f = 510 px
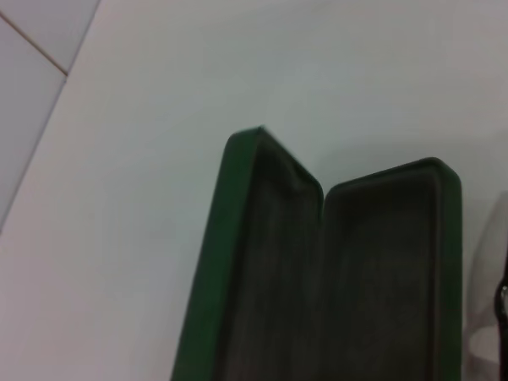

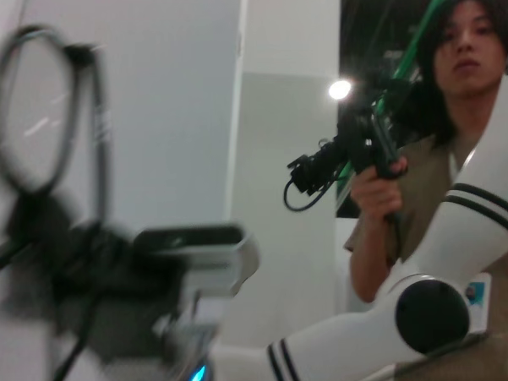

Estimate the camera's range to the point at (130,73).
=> ~88.1 centimeters
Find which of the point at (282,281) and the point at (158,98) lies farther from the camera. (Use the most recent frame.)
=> the point at (282,281)
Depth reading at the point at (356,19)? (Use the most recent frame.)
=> ~440.1 centimeters
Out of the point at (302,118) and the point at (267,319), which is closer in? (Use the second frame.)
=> the point at (267,319)
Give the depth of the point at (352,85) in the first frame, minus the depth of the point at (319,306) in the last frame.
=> -146.2 centimeters
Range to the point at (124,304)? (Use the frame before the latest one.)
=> ~31.2 centimeters
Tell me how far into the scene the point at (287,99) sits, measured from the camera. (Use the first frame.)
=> ~32.4 centimeters
